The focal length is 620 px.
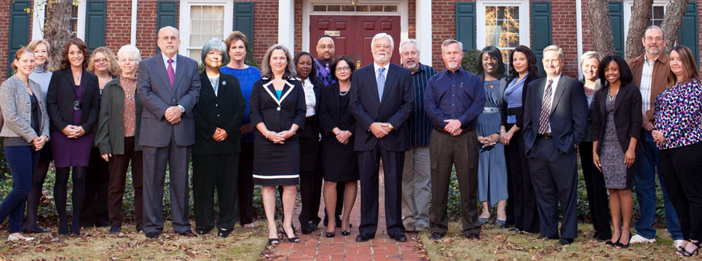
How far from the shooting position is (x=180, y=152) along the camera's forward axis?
5.70 metres

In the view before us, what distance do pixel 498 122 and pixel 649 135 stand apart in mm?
1483

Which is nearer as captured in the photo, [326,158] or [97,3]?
[326,158]

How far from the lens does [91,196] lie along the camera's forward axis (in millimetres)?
6125

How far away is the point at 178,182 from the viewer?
5.77 meters

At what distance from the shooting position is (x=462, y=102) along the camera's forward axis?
221 inches

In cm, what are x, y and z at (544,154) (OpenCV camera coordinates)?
(169, 21, 545)

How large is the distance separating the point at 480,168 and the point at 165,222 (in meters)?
3.36

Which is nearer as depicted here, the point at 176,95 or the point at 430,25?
the point at 176,95

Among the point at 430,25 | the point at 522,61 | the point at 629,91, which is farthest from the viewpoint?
the point at 430,25

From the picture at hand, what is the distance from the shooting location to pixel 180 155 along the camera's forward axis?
5699 mm

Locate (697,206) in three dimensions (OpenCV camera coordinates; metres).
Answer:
(2.71, 0.60, 4.88)

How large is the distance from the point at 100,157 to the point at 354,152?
2.50m

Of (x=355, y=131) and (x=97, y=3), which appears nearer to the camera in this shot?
(x=355, y=131)

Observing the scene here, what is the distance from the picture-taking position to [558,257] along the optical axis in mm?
4852

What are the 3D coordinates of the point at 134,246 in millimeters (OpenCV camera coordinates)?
(-1817, 974, 5230)

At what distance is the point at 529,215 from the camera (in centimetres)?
585

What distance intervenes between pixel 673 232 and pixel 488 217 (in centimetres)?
182

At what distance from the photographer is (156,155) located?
5664 mm

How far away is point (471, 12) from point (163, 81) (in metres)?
7.94

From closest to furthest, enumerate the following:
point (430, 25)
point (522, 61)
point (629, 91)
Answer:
point (629, 91) → point (522, 61) → point (430, 25)

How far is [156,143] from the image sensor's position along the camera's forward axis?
5.59 m

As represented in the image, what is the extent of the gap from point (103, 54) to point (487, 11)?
8.33m
